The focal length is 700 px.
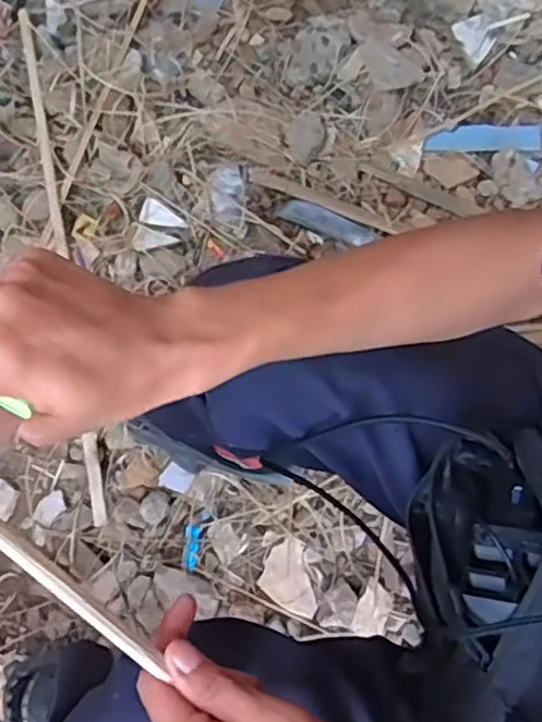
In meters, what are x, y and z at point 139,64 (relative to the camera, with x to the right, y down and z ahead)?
(-0.217, -0.487, 1.185)

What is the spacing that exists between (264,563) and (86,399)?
0.713 m

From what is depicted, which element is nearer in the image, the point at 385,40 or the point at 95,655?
the point at 95,655

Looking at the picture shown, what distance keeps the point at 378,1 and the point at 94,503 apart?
94.3cm

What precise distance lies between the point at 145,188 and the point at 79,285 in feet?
2.707

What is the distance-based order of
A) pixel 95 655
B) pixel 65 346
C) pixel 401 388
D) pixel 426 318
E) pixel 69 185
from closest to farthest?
pixel 65 346
pixel 426 318
pixel 401 388
pixel 95 655
pixel 69 185

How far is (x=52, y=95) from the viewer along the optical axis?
116.3 centimetres

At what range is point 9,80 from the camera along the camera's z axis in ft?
3.874

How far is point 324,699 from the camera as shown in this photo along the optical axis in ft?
1.527

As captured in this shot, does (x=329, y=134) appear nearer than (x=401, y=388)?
No

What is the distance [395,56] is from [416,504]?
0.890m

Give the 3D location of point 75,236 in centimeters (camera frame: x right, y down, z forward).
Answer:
(-30.7, -19.5, 112.1)

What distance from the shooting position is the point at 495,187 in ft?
3.665

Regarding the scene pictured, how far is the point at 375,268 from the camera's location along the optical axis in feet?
1.357

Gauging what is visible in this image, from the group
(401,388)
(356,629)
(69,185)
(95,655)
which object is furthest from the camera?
(69,185)

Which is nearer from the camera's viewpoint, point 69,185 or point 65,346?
point 65,346

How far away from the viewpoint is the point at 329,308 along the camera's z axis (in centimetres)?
40.0

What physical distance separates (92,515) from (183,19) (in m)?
0.844

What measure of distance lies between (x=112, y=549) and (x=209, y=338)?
71.6 centimetres

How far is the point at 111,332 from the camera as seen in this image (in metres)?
0.340

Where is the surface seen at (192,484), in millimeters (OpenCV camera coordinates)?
(-113, 177, 1004)

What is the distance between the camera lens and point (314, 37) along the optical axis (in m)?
1.215

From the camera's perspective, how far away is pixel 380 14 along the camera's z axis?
3.947ft
